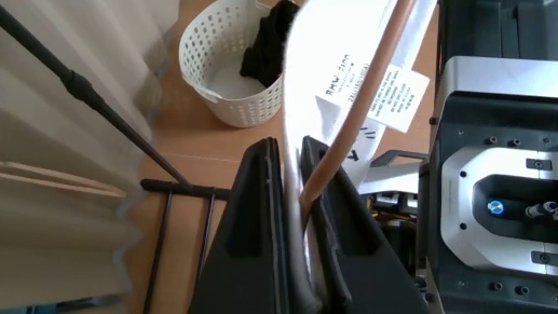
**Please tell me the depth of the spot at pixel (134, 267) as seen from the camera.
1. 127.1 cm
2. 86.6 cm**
1

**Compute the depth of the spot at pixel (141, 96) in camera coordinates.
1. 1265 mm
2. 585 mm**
1

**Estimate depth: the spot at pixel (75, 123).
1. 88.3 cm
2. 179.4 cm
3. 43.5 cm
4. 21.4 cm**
1

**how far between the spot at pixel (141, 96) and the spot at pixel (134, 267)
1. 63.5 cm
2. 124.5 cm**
1

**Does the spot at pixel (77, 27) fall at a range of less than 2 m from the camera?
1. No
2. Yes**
2

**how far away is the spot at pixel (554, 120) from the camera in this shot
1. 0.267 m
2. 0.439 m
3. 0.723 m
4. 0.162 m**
2

